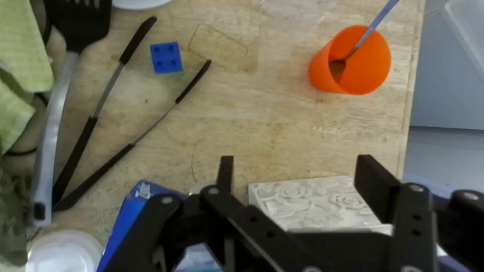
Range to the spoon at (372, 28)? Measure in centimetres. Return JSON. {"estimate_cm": 29.5}
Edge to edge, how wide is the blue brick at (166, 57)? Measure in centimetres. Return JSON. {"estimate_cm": 3.2}
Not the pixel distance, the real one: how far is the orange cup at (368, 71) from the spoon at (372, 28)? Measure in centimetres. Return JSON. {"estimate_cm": 5.6}
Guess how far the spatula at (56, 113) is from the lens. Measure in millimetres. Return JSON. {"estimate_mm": 320}
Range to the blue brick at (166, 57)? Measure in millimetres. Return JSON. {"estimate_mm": 315}
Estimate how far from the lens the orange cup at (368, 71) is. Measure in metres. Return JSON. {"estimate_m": 0.336}
